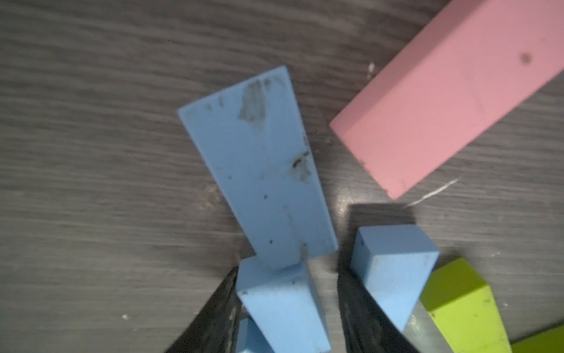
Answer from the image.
- Estimate depth: the surface at (76, 264). Answer in m. Just the number.
= 0.083
- I need the actual distance from the surface at (115, 248) to the surface at (76, 264), not the on-screen one. Answer in m. Just the number.
= 0.020
- how far is the surface at (142, 275) from the surface at (428, 17) in real life
Answer in m. Just the number.
= 0.138
- I want to know how far the surface at (91, 286) is from the camera. Answer in m. Just the number.
= 0.089
- Could you estimate how far the surface at (115, 248) is from the camera (m)? Just the number.
= 0.081
- Tell me: the surface at (429, 332) or the surface at (142, 275), which is nearer the camera?
= surface at (142, 275)
- camera to the surface at (359, 199) distance pls
Answer in m. Just the number.
= 0.080
- Please give distance of the surface at (429, 332) from the surface at (359, 199). Answer in m. Just the number.
= 0.118
